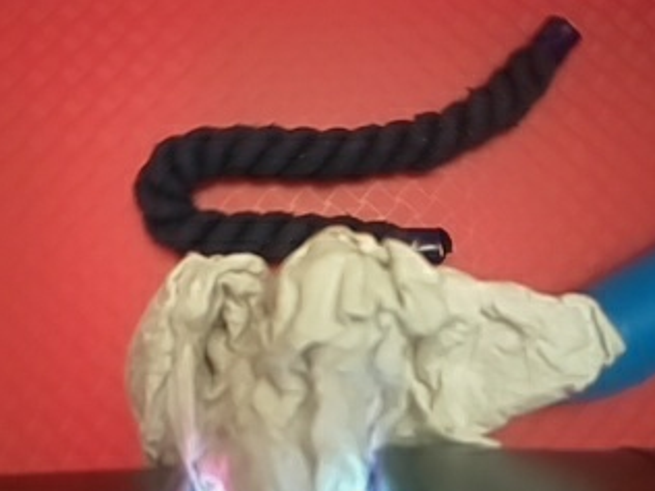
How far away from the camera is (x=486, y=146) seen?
249 millimetres

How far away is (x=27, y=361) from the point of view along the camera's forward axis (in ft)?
0.746

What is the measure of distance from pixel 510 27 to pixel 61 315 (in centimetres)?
19.1

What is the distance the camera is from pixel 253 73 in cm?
24.5

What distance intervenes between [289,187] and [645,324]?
0.399ft

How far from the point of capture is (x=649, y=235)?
0.252m

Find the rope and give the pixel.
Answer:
[332, 160]

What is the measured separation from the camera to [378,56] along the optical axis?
249mm

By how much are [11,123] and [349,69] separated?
0.402 feet

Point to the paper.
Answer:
[332, 363]

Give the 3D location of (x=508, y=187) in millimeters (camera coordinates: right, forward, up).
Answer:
(64, 248, 21)

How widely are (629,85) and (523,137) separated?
4.5cm

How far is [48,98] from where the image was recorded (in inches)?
9.33

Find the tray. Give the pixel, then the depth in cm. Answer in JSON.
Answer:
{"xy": [1, 133], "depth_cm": 23.4}

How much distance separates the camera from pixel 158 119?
0.240m

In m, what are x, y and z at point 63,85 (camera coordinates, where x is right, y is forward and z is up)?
(-0.094, 0.238, 0.058)

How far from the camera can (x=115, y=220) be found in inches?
9.24
